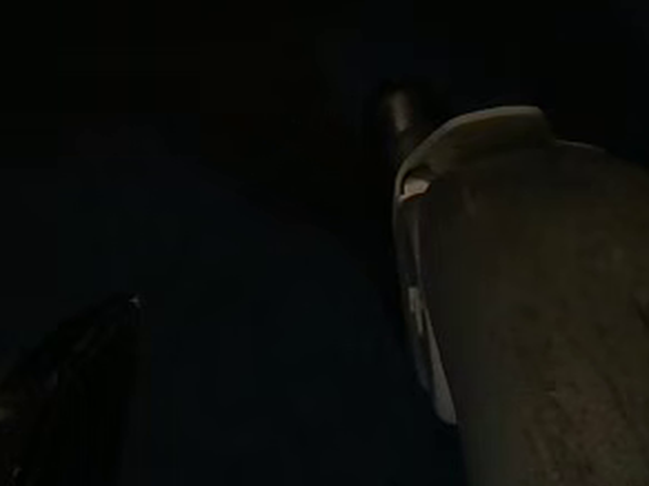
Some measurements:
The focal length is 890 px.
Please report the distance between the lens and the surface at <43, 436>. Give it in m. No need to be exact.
0.08 m
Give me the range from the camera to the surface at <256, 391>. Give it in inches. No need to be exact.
25 in
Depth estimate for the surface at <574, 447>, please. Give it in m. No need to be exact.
0.12 m
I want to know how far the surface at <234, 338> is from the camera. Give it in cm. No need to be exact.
62 cm
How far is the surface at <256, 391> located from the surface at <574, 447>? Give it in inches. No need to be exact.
20 in
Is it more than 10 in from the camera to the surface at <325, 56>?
yep
